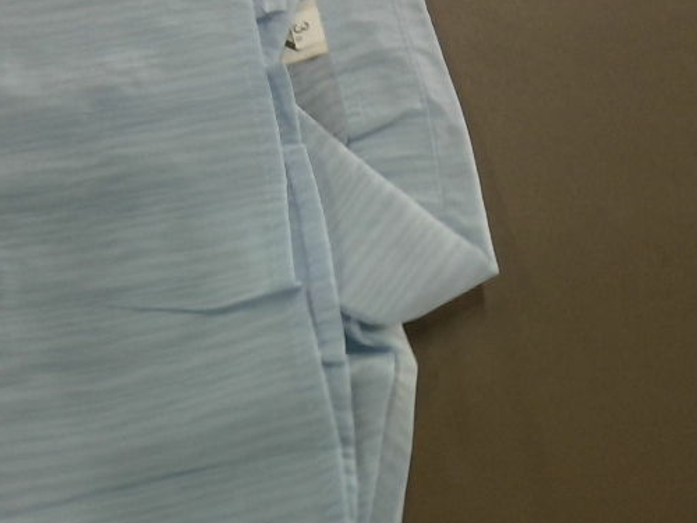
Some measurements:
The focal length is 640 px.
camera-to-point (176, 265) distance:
8.8 inches
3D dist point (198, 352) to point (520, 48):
6.5 inches
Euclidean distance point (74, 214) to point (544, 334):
6.7 inches
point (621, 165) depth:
9.4 inches
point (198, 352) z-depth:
8.5 inches
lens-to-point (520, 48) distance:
9.8 inches
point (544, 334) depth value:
8.8 inches
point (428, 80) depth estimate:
9.6 inches
